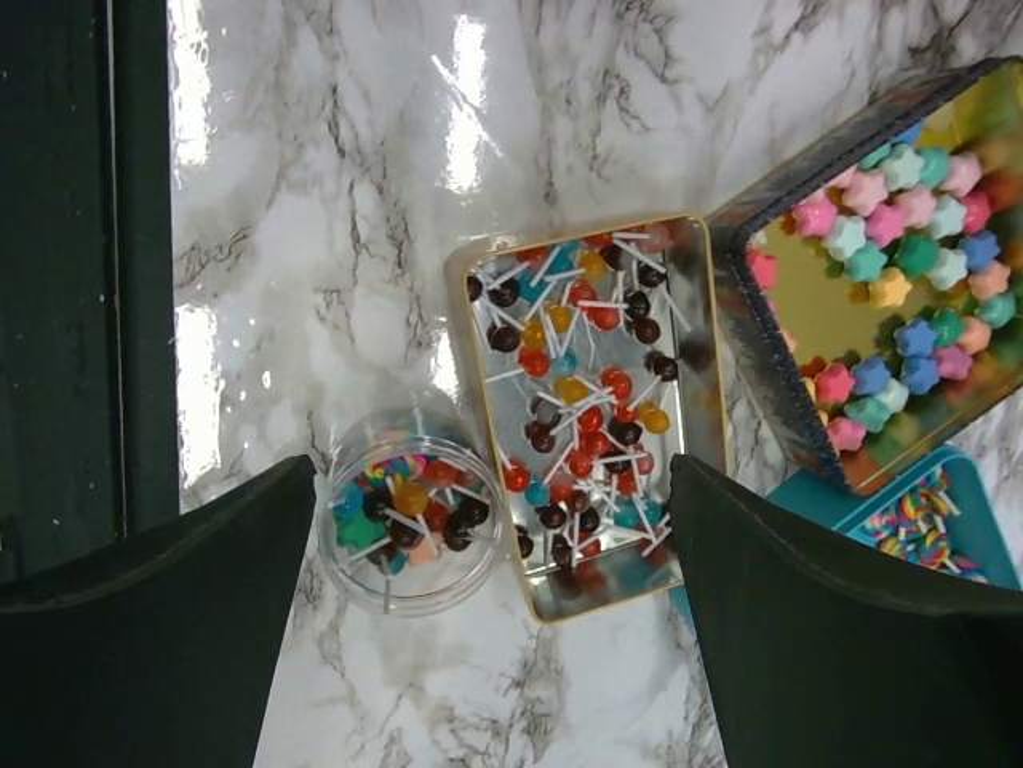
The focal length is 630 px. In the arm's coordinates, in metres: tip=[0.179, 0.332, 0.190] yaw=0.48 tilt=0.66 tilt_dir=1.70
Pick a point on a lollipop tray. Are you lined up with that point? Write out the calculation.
Lollipop tray: pixel (592, 368)
Spot straight below the gripper: (413, 339)
Gap right in the image: about 0.095 m
Gap up in the image: about -0.021 m
Image right, in the arm's axes = (cos(yaw), sin(yaw)) = (cos(0.48), sin(0.48)) = (0.887, 0.462)
Image up, in the arm's axes = (-sin(yaw), cos(yaw)) = (-0.462, 0.887)
Move = gap right * image right + gap up * image up = 0.095 * (0.887, 0.462) + (-0.021) * (-0.462, 0.887) = (0.094, 0.025) m
Target = tip + move = (0.179, 0.332) + (0.094, 0.025) = (0.273, 0.357) m
Distance to move = sqrt(0.094^2 + 0.025^2) = 0.097 m
Lined up (within 0.02 m)? 0.097 >= 0.02, so no
